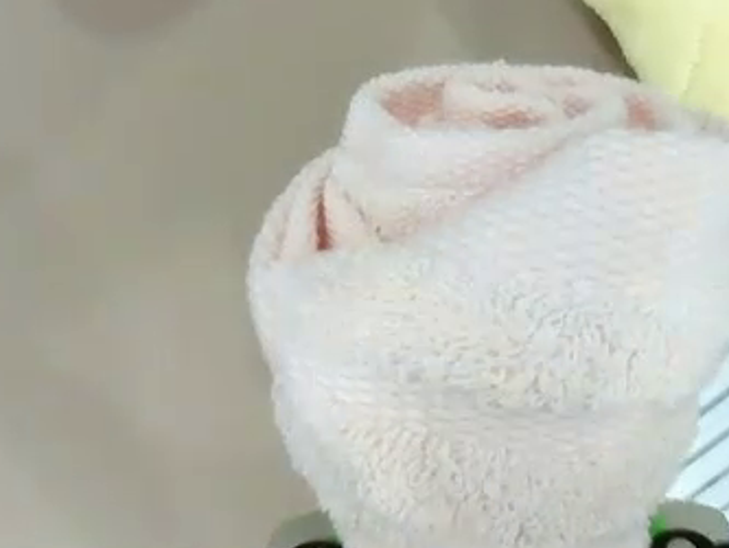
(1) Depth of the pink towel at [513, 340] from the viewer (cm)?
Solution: About 8.3 centimeters from the camera.
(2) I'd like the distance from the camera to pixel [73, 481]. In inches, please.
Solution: Maybe 14.3 inches.
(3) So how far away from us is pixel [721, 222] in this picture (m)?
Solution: Close to 0.082 meters.
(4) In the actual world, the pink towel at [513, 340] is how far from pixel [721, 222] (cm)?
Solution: That's roughly 2.7 centimeters.
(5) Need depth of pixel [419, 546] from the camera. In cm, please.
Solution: Roughly 9.5 centimeters.
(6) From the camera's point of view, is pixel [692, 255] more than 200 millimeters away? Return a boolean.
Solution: false
